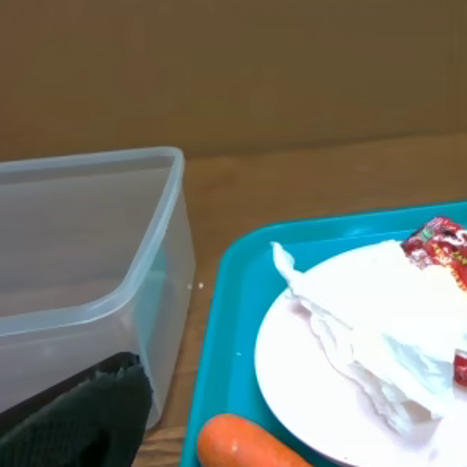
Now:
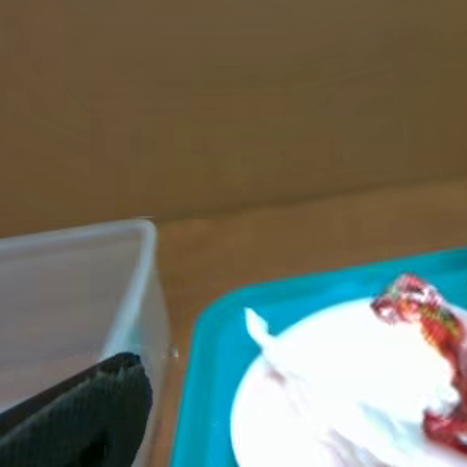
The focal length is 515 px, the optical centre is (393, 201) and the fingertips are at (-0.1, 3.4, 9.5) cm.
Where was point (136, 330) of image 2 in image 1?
[161, 259]
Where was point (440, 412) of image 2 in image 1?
out of view
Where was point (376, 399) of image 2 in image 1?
[405, 337]
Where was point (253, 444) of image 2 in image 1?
[276, 374]
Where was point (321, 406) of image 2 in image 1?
[346, 341]
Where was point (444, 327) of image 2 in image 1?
out of view
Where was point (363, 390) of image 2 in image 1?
[392, 327]
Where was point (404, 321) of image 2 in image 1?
[435, 263]
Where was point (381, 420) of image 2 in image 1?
[411, 358]
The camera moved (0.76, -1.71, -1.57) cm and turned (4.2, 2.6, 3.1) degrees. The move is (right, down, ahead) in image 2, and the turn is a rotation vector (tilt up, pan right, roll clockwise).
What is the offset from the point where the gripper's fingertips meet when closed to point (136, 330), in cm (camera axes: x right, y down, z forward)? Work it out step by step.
Match in image 1: (161, 259)
Lens distortion: small, but the point shifts too little to triangulate reliably
Depth ≈ 30.0 cm
Right of the camera ≈ -15.1 cm
Down from the camera ≈ 7.6 cm
From the fingertips = (right, down, depth) − fingertips = (-15.1, 7.6, 30.0) − (-0.1, 3.4, 9.5) = (-15.0, 4.2, 20.5) cm
If I closed now, would that point be between the fingertips? no
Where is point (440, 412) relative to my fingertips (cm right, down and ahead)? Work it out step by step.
Match in image 1: out of view, so can't triangulate
Depth ≈ 29.3 cm
Right of the camera = (x − centre x) × depth ÷ focal length = (440 − 393) × 29.3 ÷ 515 = 2.7 cm
Down from the camera = (y − centre y) × depth ÷ focal length = (412 − 201) × 29.3 ÷ 515 = 12.0 cm
From the fingertips = (right, down, depth) − fingertips = (2.7, 12.0, 29.3) − (-0.1, 3.4, 9.5) = (2.8, 8.6, 19.8) cm
If I closed now, would that point be between the fingertips? no
